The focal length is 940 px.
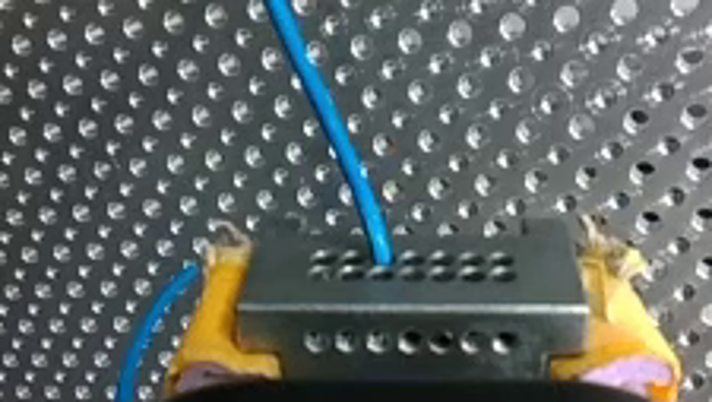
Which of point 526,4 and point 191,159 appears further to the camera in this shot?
point 191,159

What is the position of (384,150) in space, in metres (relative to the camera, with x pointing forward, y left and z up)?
(0.386, -0.012, 0.021)

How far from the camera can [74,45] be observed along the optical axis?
0.421 m

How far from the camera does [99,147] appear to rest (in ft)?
1.439

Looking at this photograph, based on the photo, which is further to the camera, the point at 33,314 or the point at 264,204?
the point at 33,314

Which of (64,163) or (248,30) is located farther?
(64,163)

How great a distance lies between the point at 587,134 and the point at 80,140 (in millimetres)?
230

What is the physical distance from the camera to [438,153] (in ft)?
1.233

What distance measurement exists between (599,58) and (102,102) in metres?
0.221

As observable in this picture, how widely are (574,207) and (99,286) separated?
0.791 ft

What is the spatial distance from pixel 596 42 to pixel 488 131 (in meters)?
0.054

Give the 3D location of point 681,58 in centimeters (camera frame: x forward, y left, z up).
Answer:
(32.8, -11.4, 5.0)

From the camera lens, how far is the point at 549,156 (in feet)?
1.178

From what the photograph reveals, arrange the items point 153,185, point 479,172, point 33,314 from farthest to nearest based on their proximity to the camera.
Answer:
point 33,314 → point 153,185 → point 479,172

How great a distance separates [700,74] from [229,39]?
185mm

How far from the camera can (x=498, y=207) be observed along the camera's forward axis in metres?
0.376

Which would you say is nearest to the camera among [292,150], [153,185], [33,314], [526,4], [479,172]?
[526,4]

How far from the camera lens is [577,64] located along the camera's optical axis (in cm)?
34.2

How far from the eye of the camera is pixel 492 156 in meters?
0.368

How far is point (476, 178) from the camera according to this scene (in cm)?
37.4

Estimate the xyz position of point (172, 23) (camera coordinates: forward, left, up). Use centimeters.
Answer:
(40.1, 7.6, 7.3)

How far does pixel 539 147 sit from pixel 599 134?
23 millimetres

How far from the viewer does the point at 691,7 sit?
0.319 meters
